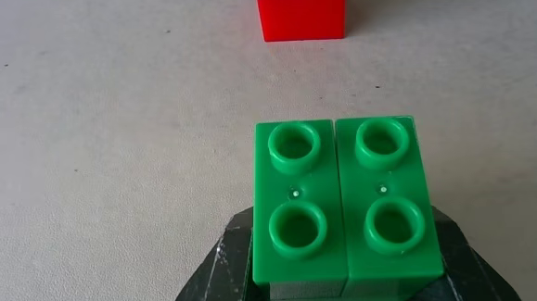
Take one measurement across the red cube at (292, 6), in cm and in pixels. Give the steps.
Physical span ≈ 3.4 cm
Endpoints: (257, 6), (345, 6)
Apparent span = 345 − 257 = 88 px
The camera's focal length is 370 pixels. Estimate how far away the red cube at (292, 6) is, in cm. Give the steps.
Depth = focal length × physical span ÷ apparent span = 370 × 3.4 ÷ 88 = 14.3 cm
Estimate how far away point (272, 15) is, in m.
0.14
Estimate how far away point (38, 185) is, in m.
0.12
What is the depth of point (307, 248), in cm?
6.3
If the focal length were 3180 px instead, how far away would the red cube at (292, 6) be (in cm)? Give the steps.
Depth = focal length × physical span ÷ apparent span = 3180 × 3.4 ÷ 88 = 122.9 cm
